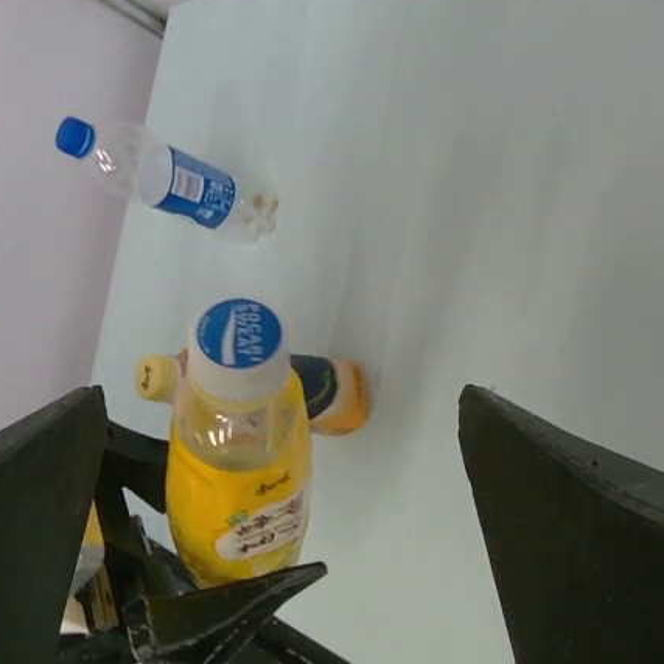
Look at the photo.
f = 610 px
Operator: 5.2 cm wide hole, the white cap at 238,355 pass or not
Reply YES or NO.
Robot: YES.
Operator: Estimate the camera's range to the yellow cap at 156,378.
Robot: 38.5 cm.
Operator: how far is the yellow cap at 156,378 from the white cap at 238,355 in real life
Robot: 22.1 cm.
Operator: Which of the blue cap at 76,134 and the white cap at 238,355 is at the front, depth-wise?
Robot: The white cap.
